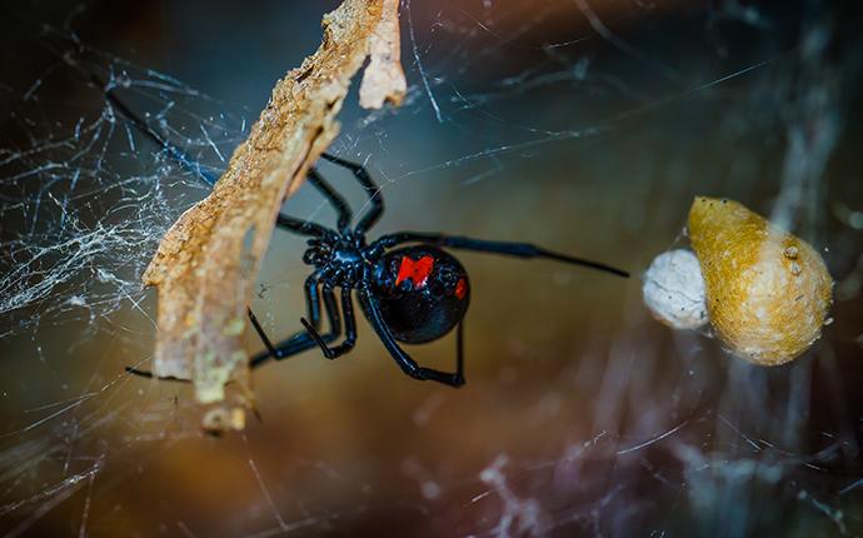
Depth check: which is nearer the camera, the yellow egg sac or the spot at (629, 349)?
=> yellow egg sac
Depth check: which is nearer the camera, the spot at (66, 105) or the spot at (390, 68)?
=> spot at (390, 68)
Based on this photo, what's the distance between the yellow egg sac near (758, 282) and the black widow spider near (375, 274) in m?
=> 0.032
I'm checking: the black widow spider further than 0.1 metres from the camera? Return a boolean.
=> false
